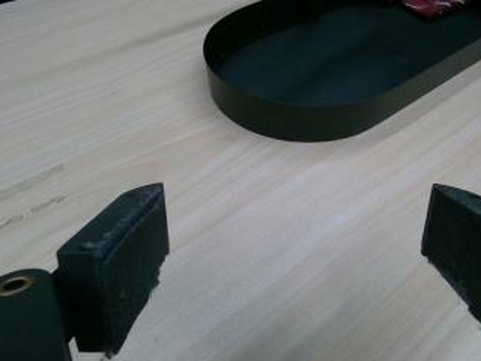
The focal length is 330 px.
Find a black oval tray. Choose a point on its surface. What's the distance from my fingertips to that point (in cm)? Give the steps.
Where the fingertips would meet: at (295, 202), depth ≈ 11.4 cm
Black oval tray: at (317, 69), depth ≈ 27.0 cm
Ahead = object depth - fingertip depth = 27.0 - 11.4 = 15.6 cm
Right of the fingertips ≈ 3.2 cm
Down from the fingertips ≈ -9.9 cm
Straight-line distance = sqrt(ahead^2 + right^2 + down^2) = sqrt(15.6^2 + 3.2^2 + (-9.9)^2) = 18.8 cm
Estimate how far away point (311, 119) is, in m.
0.207
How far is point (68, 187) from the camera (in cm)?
20.1
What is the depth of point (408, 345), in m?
0.141
